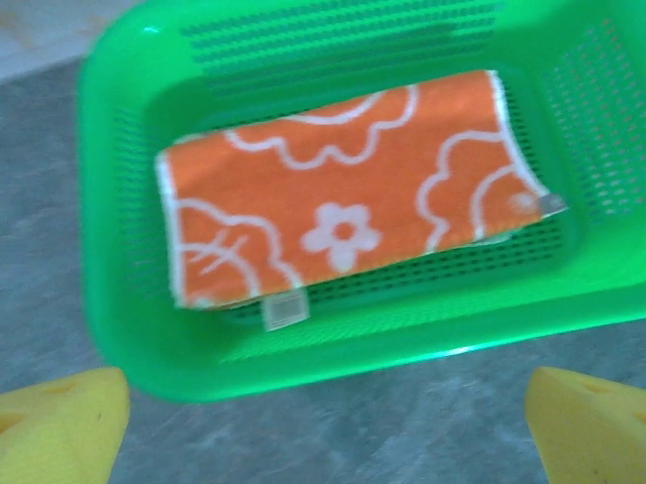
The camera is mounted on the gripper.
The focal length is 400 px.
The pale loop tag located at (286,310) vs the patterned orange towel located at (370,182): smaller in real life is the pale loop tag.
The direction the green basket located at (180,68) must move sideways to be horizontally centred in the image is right.
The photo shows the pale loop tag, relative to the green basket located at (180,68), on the right.
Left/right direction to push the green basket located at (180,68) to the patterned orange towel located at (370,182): right.
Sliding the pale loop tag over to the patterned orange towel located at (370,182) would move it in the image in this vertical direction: up.
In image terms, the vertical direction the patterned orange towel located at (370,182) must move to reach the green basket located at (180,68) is up.
